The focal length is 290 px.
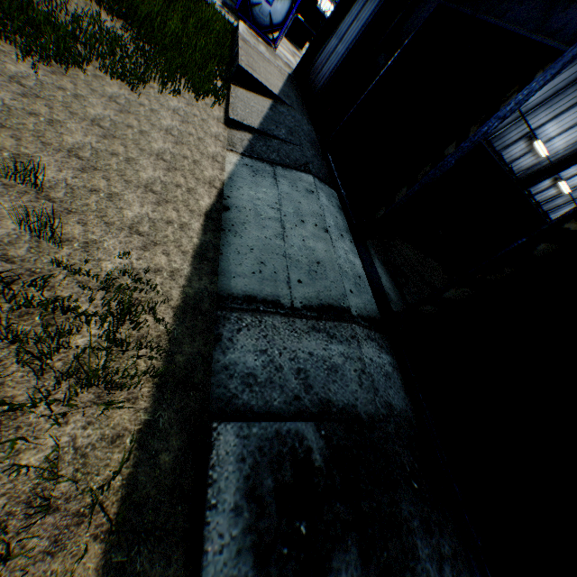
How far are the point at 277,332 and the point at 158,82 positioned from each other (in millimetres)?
6420

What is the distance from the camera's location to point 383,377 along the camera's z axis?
439 cm

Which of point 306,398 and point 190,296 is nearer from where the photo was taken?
point 306,398

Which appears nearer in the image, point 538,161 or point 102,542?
point 102,542

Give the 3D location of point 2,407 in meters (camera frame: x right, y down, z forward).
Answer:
(-2.21, 0.92, 2.23)

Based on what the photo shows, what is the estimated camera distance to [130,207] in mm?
4109

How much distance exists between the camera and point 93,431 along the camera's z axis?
2.48 meters

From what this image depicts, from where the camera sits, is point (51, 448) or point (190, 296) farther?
point (190, 296)

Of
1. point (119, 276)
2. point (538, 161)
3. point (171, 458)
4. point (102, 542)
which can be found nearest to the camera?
point (102, 542)

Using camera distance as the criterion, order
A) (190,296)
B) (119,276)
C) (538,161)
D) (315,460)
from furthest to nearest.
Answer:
(538,161) → (190,296) → (119,276) → (315,460)

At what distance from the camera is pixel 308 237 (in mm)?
5801

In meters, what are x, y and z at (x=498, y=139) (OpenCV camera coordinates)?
(12.75, -9.08, 17.55)

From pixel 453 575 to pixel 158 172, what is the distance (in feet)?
22.0

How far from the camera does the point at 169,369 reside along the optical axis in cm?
317

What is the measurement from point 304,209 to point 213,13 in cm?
1273

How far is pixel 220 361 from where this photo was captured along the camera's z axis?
3.58 meters

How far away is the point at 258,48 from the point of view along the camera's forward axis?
41.1 feet

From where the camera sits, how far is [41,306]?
8.77ft

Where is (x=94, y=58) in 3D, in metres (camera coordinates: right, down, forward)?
(-3.81, -4.52, 5.66)

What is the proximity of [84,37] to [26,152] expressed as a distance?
374cm

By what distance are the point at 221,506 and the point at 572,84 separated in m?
23.0

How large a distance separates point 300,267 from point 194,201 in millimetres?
2200

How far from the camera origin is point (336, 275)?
5352 millimetres
